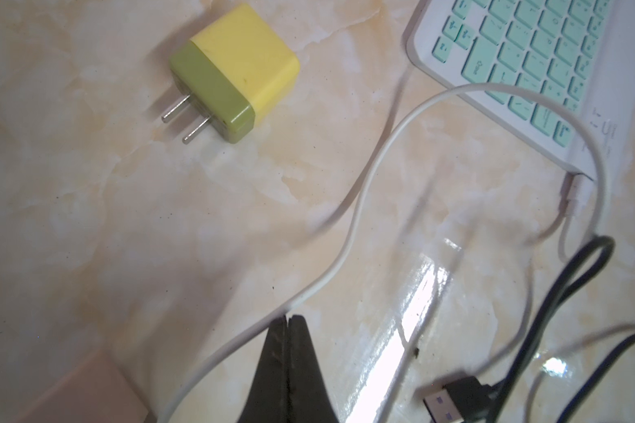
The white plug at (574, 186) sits 7.8 inches from the gripper's fingertips.
